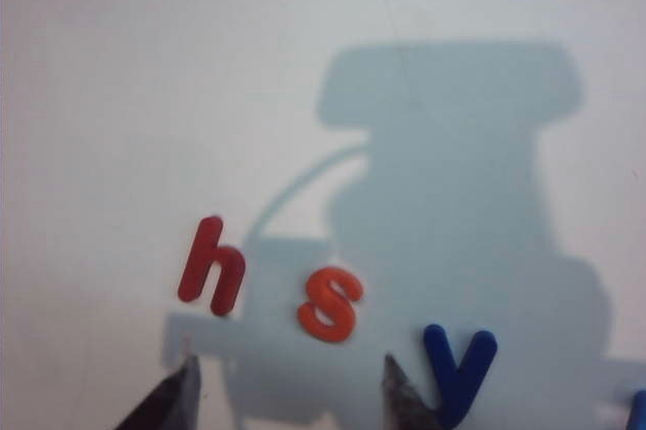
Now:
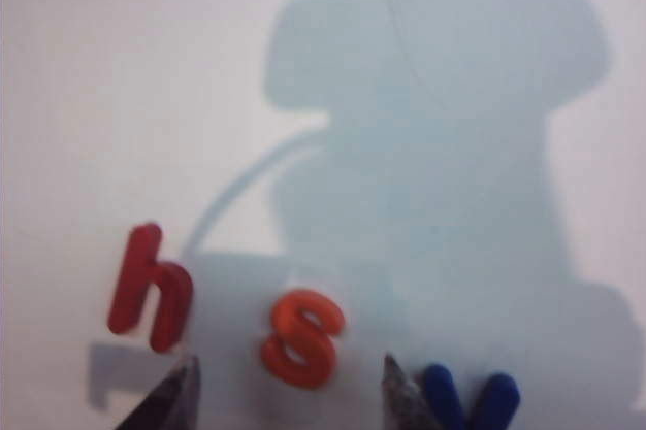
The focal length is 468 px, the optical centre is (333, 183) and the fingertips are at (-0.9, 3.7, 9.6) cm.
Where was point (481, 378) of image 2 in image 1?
[469, 334]
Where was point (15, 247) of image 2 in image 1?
[105, 236]
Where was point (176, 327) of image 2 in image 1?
[232, 297]
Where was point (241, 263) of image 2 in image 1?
[284, 247]
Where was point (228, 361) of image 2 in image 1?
[272, 322]
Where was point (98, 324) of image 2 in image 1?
[171, 294]
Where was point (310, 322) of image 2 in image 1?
[336, 293]
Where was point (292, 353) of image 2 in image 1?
[321, 316]
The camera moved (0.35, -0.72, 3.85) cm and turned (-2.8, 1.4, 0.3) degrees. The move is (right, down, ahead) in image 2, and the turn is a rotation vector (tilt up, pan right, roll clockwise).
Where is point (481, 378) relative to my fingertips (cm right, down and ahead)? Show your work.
In image 1: (469, 334)
Lens distortion: small
Without the rotation = (469, 334) rotated by (2.8, -1.4, -0.3) degrees = (456, 308)
Parallax in y = 308 - 378 = -70 px
Pixels from centre = 308 - 183 = 125 px
Depth = (focal length · move down - pixels from centre · move ahead) / parallax = (468 · (-0.72) - 125 · 3.85) / (-70) = (-336.96 - 481.25) / (-70) = -818.21 / (-70) = 11.7 cm
Right of the camera = (x - centre x) · depth / focal length = (481 - 333) · 11.7 / 468 = 3.7 cm
Down from the camera = (y - centre y) · depth / focal length = (378 - 183) · 11.7 / 468 = 4.9 cm
From the fingertips = (right, down, depth) - fingertips = (3.7, 4.9, 11.7) - (-0.9, 3.7, 9.6) = (4.6, 1.2, 2.1) cm
Is that point where the fingertips would close? no
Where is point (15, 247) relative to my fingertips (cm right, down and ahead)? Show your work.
In image 1: (105, 236)
Lens distortion: small
Without the rotation = (105, 236) rotated by (2.8, -1.4, -0.3) degrees = (92, 215)
Parallax in x = 92 - 15 = 77 px
Pixels from centre = 92 - 333 = -241 px
Depth = (focal length · move right - pixels from centre · move ahead) / parallax = (468 · 0.35 - (-241) · 3.85) / 77 = (163.8 - (-927.85)) / 77 = 1091.65 / 77 = 14.2 cm
Right of the camera = (x - centre x) · depth / focal length = (15 - 333) · 14.2 / 468 = -9.6 cm
Down from the camera = (y - centre y) · depth / focal length = (247 - 183) · 14.2 / 468 = 1.9 cm
From the fingertips = (right, down, depth) - fingertips = (-9.6, 1.9, 14.2) - (-0.9, 3.7, 9.6) = (-8.7, -1.8, 4.6) cm
Is that point where the fingertips would close? no
